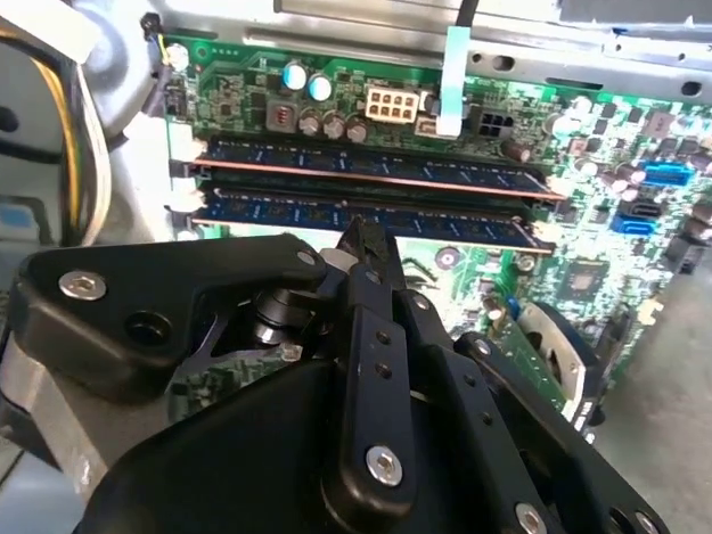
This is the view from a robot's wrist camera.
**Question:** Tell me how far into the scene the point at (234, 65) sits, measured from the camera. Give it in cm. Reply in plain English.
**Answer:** Somewhere near 16.5cm.

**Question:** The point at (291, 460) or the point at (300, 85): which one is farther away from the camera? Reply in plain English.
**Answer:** The farther one is the point at (300, 85).

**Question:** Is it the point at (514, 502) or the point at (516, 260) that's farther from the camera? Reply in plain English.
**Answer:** The point at (516, 260) is further away.

